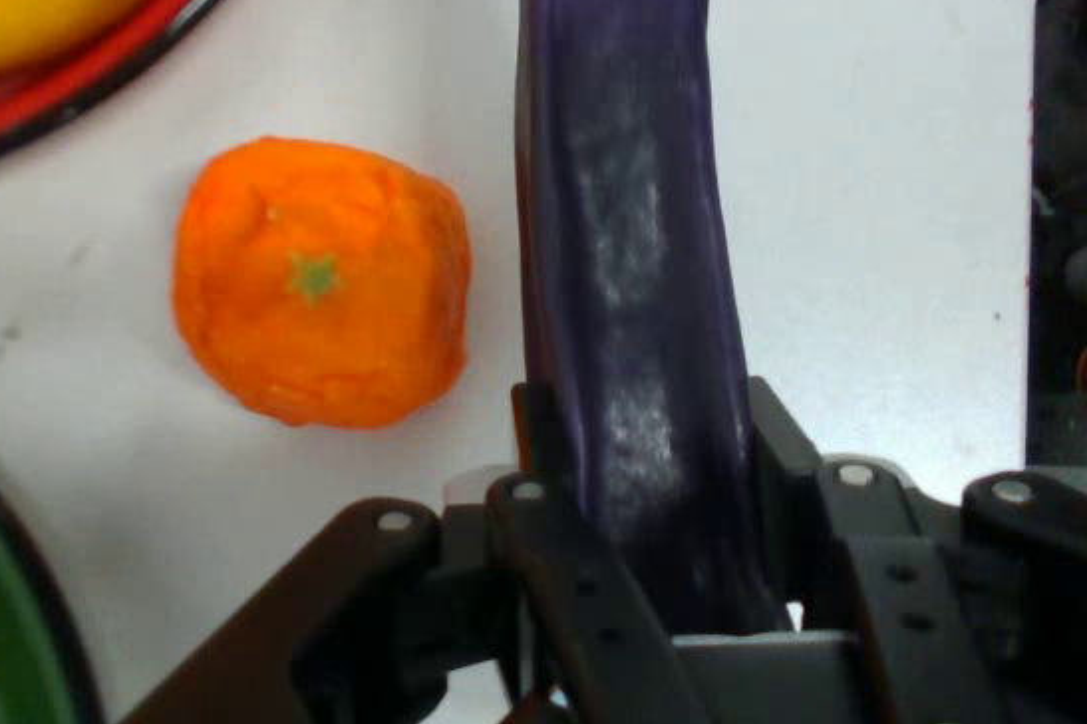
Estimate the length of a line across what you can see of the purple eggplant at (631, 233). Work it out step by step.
Real span ≈ 3.1 cm
Opposite edges: (523, 244), (721, 225)
Span in pixels = sqrt((721 - 523)^2 + (244 - 225)^2) = 199 px
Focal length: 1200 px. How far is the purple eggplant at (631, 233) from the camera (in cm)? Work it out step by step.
Depth = focal length * real span / span in pixels = 1200 * 3.1 / 199 = 18.7 cm
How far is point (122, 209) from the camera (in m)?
0.28
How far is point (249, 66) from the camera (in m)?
0.28
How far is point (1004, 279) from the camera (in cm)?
27.8
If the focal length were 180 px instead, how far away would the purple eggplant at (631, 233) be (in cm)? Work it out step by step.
Depth = focal length * real span / span in pixels = 180 * 3.1 / 199 = 2.8 cm
